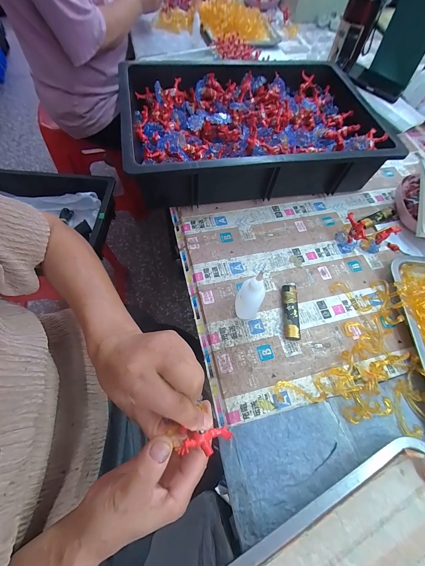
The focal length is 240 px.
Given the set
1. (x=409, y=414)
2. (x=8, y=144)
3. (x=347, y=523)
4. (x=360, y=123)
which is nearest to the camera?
(x=347, y=523)

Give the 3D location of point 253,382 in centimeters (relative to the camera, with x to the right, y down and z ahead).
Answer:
(5.2, 12.4, 30.3)

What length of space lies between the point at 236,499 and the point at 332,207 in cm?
45.8

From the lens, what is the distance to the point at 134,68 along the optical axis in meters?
0.490

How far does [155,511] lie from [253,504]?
0.109m

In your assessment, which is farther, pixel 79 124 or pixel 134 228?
pixel 134 228

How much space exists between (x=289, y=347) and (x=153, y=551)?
0.803 meters

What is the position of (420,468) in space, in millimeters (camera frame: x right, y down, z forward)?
(225, 202, 263)

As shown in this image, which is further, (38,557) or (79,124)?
(79,124)

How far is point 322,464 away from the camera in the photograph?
266 mm

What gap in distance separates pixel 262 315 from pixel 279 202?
0.223 meters

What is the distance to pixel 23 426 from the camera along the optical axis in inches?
8.91

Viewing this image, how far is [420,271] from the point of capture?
1.276ft

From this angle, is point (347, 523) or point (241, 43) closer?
point (347, 523)

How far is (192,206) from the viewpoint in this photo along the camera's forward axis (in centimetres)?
41.6

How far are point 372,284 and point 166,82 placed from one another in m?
0.585

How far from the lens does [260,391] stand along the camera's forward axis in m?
0.298

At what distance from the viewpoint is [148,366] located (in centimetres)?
19.1

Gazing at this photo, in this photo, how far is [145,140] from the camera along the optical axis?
416 mm

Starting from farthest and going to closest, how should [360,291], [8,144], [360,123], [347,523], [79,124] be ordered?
[8,144], [79,124], [360,123], [360,291], [347,523]

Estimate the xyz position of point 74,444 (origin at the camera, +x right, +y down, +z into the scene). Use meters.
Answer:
(-0.170, 0.200, 0.300)

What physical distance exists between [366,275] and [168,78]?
56.6 centimetres

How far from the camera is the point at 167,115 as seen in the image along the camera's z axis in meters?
0.439
